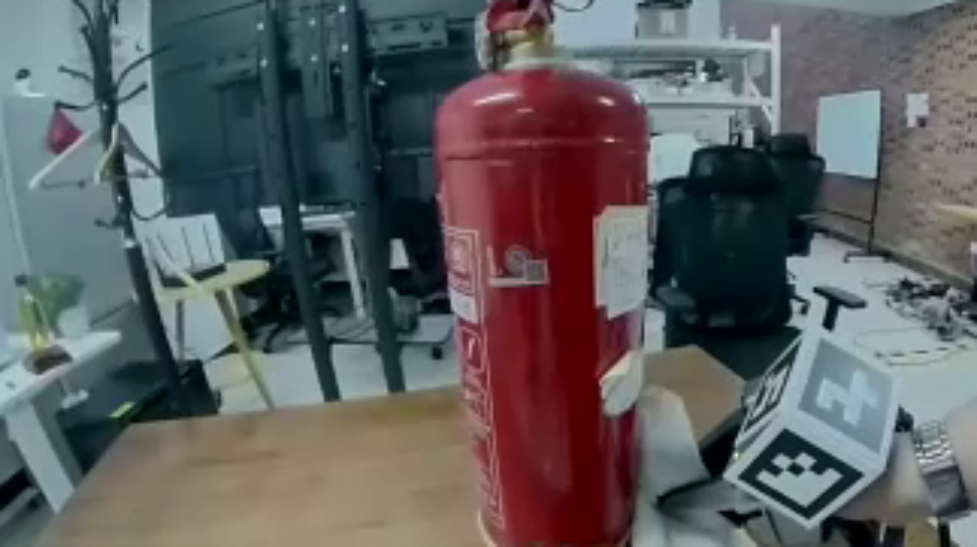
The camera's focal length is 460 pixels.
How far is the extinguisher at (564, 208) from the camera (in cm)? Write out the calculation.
Actual span ≈ 11.8 cm
Edges: (437, 208), (648, 208)
Span in the image = 648 − 437 = 211 px
Depth = focal length × actual span / span in the image = 460 × 11.8 / 211 = 25.7 cm
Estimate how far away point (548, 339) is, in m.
0.245
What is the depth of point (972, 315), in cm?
245.0
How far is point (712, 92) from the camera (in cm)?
323.2
